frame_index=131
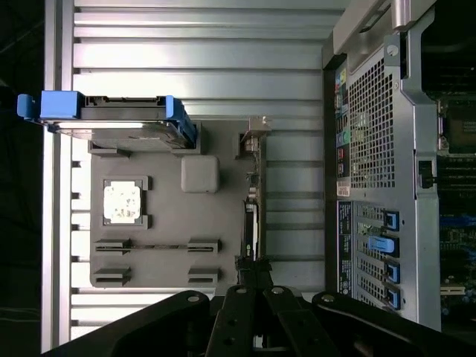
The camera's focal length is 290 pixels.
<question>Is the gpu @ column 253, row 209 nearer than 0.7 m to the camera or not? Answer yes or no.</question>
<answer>yes</answer>
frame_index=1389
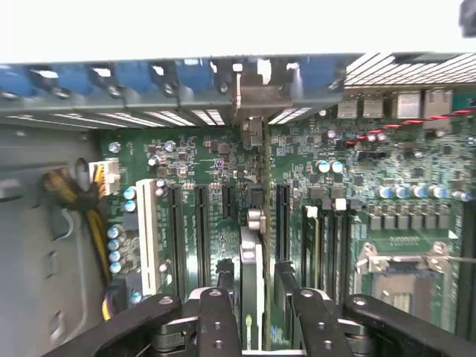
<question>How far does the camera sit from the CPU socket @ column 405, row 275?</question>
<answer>approx. 0.23 m</answer>
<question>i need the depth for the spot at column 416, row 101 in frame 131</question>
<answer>approx. 0.21 m</answer>
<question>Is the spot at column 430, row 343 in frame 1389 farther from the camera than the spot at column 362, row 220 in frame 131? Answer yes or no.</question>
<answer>no</answer>
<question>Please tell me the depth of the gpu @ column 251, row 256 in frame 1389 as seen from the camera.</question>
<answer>approx. 0.16 m</answer>
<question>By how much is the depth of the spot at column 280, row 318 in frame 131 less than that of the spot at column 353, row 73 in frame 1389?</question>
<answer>0.06 m</answer>
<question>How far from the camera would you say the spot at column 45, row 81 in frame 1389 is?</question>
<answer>approx. 0.11 m</answer>
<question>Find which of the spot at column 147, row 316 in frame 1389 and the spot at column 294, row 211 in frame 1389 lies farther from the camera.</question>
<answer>the spot at column 294, row 211 in frame 1389</answer>
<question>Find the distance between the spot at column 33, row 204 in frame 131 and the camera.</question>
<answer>approx. 1.19 m</answer>
